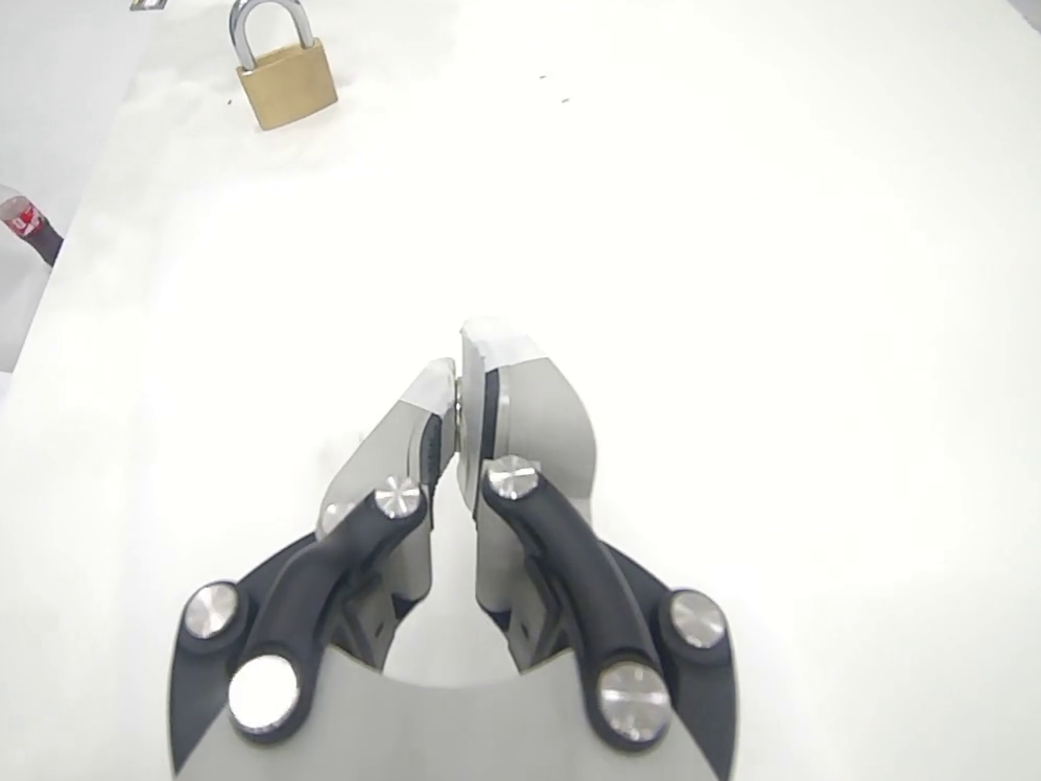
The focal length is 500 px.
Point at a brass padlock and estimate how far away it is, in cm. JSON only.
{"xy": [288, 84], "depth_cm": 25.3}
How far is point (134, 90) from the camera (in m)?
0.29
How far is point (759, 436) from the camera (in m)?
0.18
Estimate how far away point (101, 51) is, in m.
1.54
